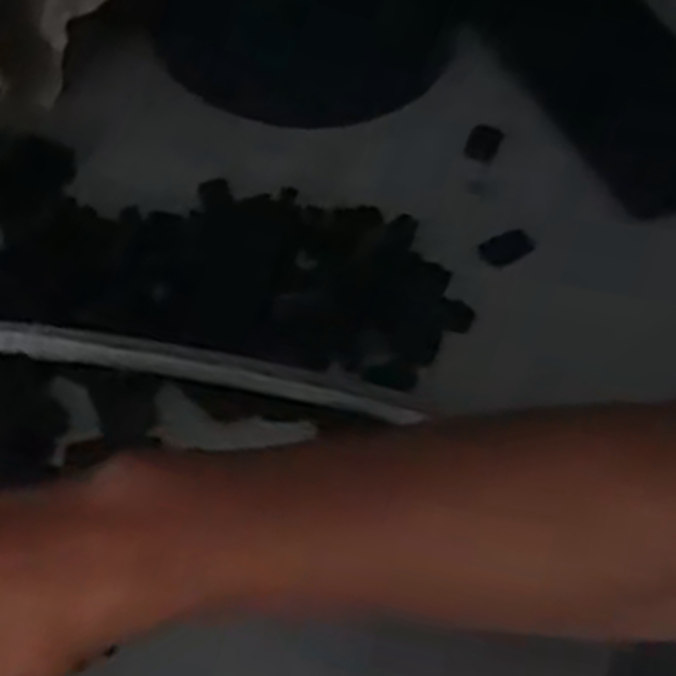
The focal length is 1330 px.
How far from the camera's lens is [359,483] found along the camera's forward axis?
37.3 centimetres

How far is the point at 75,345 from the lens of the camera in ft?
1.597

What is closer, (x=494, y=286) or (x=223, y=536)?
(x=223, y=536)

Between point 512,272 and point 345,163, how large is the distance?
8.7 centimetres

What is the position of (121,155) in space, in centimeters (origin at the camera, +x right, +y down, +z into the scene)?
(-9.2, -7.8, 55.6)

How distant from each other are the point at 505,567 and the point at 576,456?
37 mm

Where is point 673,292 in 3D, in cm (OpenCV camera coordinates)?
(13.4, -1.9, 54.7)

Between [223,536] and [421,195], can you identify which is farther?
[421,195]

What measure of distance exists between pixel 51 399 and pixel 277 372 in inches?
3.33

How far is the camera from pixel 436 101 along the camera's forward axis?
607 mm

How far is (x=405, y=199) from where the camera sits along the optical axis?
565 mm

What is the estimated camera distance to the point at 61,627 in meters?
0.351

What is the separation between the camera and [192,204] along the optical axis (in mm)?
544

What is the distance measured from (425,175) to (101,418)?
18.3cm

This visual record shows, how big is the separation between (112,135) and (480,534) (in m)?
0.277

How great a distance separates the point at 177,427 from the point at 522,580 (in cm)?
16.3

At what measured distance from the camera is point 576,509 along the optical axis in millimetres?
370

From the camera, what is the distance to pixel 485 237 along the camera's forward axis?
1.831ft

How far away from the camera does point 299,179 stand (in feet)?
1.837

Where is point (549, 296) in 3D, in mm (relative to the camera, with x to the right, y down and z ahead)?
(84, -17, 545)
